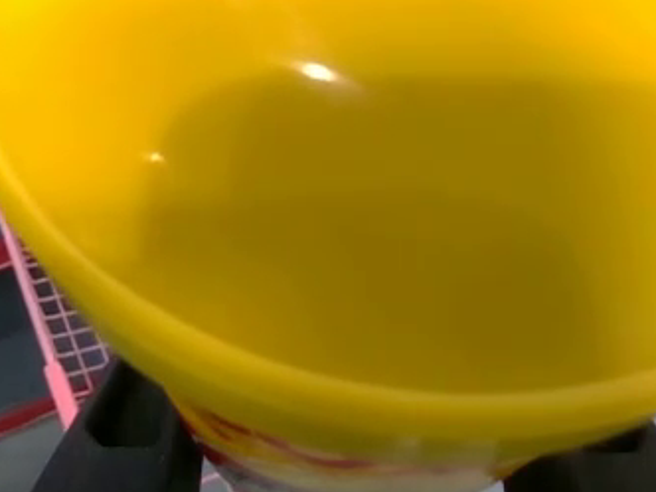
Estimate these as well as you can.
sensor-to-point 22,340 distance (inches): 42.4
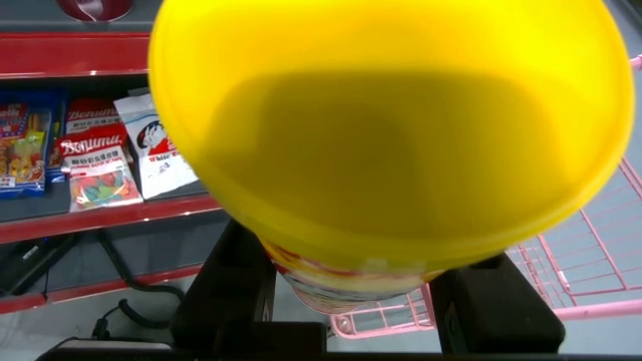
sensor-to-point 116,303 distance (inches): 38.8
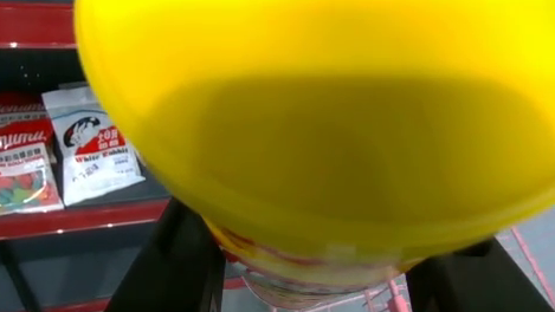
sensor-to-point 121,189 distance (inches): 27.9
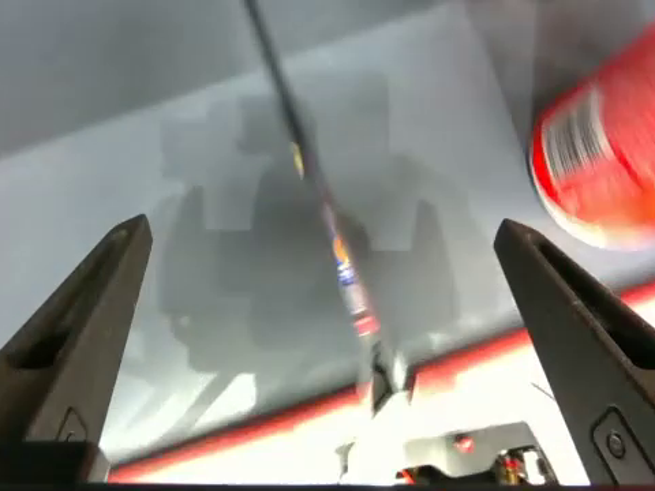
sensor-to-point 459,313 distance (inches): 7.3
